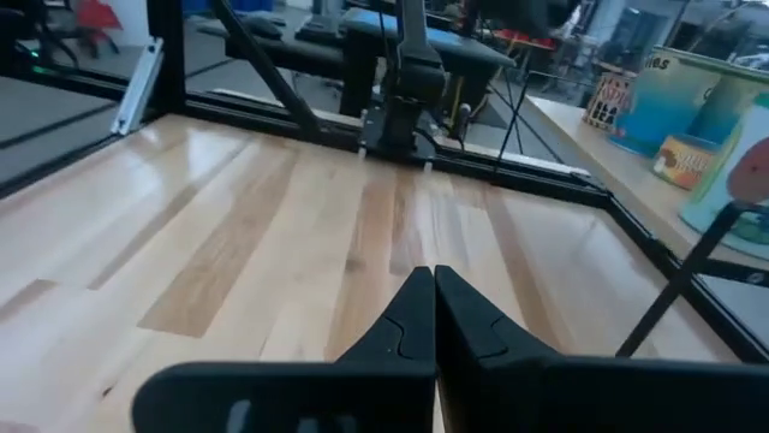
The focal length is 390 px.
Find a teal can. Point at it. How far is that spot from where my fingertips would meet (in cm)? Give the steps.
Where the fingertips would meet: pixel (429, 285), depth ≈ 10.9 cm
Teal can: pixel (677, 79), depth ≈ 37.0 cm
Ahead = object depth − fingertip depth = 37.0 − 10.9 = 26.1 cm
Right of the fingertips ≈ 26.1 cm
Down from the fingertips ≈ -15.1 cm
Straight-line distance = √(ahead² + right² + down²) = √(26.1² + 26.1² + (-15.1)²) = 39.9 cm
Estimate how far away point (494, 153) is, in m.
0.709
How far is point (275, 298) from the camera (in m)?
0.324
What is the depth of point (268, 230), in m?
0.402
